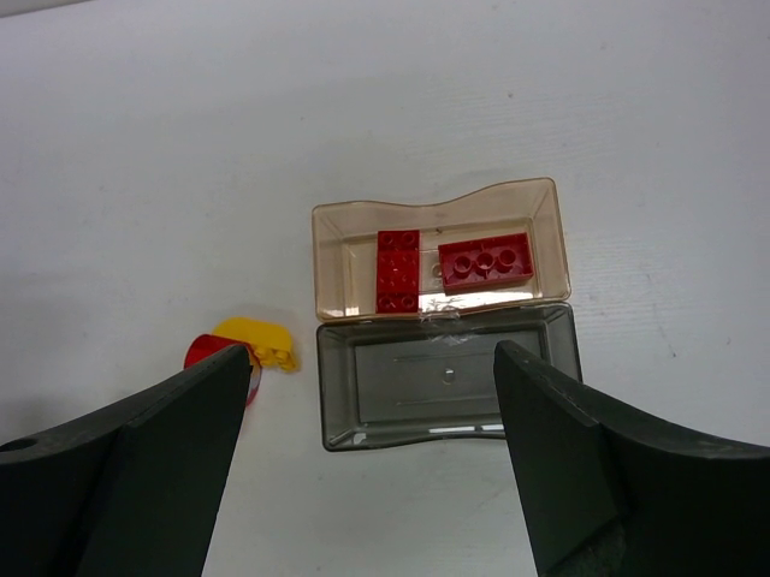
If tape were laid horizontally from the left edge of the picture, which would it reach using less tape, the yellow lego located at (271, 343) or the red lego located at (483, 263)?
the yellow lego

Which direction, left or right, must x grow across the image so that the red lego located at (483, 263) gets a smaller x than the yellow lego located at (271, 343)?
left

